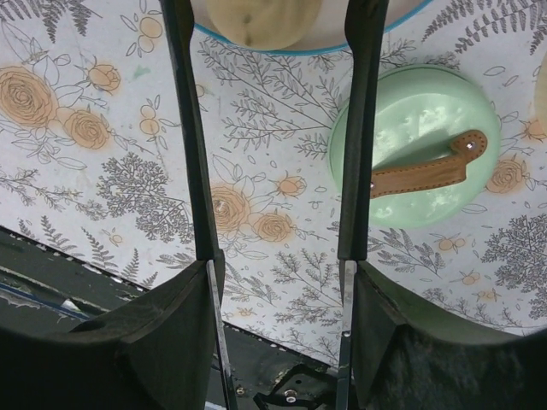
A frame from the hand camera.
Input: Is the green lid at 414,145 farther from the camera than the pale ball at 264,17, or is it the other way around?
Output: The green lid.
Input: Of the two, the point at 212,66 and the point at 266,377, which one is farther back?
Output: The point at 266,377.
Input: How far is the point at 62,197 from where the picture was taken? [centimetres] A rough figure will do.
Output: 28 centimeters.
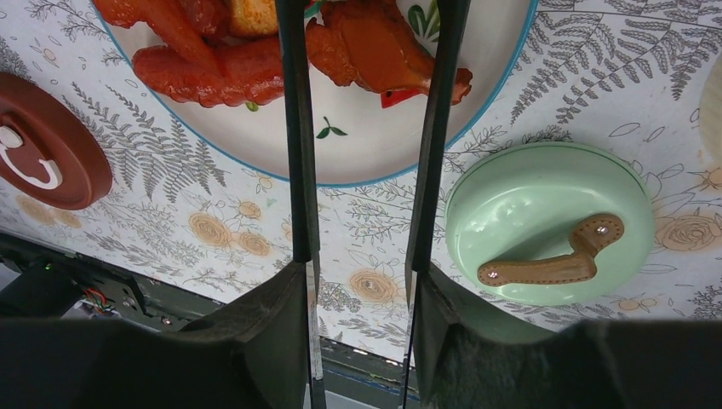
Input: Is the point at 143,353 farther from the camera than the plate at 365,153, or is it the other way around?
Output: The plate at 365,153.
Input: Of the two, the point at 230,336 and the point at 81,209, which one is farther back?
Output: The point at 81,209.
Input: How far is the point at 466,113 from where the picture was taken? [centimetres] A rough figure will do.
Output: 17 centimeters.
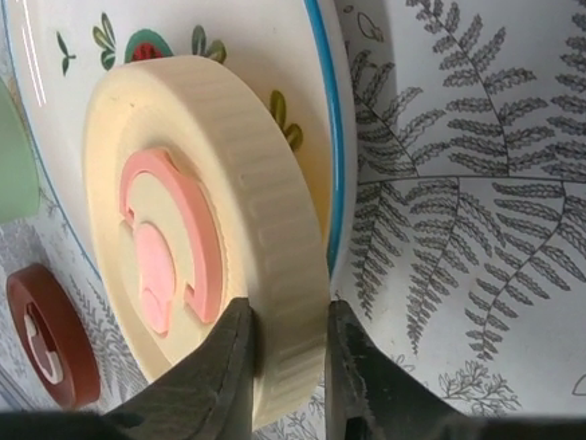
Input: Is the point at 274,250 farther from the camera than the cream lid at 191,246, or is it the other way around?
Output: The cream lid at 191,246.
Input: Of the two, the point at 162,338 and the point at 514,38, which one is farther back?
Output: The point at 162,338.
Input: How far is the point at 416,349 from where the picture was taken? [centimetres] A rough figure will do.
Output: 17 centimeters.
